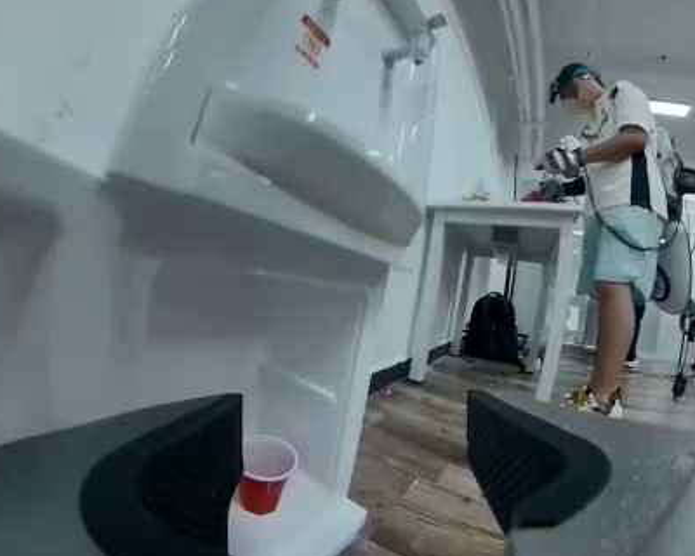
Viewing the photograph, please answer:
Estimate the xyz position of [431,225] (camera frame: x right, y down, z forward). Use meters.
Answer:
(0.363, -0.228, 1.078)

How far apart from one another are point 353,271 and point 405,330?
84.2 centimetres

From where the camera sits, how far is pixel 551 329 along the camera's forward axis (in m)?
0.757

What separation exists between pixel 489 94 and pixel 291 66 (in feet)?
10.531

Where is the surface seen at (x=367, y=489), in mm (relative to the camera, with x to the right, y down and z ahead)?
(32, 389, 412)

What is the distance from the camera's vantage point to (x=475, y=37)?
1.698 m

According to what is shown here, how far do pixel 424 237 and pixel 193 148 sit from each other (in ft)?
3.428

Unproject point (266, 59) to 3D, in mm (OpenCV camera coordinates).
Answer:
(-56, -144, 139)

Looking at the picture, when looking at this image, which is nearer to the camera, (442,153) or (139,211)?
(139,211)

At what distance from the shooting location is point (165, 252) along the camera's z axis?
12.5 cm

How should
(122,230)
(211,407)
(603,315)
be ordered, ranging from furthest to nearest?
(603,315) > (122,230) > (211,407)

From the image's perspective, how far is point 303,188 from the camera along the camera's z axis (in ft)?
0.454

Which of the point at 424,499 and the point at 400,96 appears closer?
the point at 400,96

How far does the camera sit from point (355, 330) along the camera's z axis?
0.304 metres

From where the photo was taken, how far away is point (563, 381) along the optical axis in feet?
4.048

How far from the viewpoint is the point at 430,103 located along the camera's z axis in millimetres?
304

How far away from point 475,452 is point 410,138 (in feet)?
1.075

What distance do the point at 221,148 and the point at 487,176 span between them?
274.7 centimetres

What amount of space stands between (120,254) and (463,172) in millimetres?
1795

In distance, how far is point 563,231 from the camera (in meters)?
0.758

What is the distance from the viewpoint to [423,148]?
300 mm

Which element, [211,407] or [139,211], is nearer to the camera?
[211,407]

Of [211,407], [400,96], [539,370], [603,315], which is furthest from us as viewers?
[539,370]
